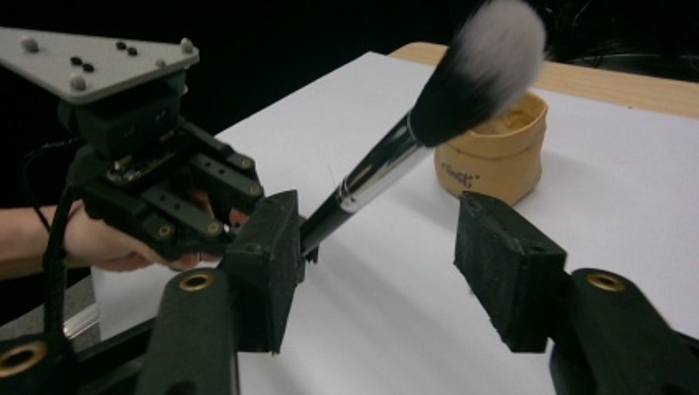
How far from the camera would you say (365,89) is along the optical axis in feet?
1.669

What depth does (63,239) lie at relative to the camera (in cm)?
21.6

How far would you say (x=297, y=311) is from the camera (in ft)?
0.867

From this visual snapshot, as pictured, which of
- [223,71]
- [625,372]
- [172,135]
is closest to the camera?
[625,372]

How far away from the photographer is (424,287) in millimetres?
253

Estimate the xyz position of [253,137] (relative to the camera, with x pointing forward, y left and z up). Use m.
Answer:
(0.486, 0.129, 0.083)

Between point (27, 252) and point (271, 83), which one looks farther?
point (271, 83)

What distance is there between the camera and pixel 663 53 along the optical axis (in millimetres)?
1480

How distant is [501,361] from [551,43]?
5.529 ft

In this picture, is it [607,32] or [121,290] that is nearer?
[121,290]

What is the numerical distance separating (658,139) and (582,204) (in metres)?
0.105

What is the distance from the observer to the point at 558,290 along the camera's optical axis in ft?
0.242

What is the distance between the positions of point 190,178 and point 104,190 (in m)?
0.043

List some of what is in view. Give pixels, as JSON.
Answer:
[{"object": "brush", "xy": [429, 116]}]

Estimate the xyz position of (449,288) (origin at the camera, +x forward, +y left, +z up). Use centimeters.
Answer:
(24.7, -7.0, -6.3)

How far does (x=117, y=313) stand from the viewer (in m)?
0.308

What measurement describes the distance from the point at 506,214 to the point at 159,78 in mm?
174

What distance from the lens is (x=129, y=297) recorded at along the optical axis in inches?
12.55
